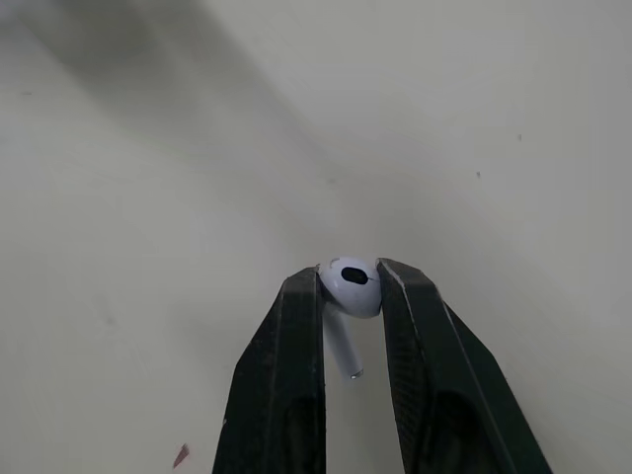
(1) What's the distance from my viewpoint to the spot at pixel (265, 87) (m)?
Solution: 0.150 m
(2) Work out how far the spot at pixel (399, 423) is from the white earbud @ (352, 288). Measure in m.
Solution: 0.030 m
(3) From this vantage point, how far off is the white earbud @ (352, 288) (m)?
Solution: 0.092 m
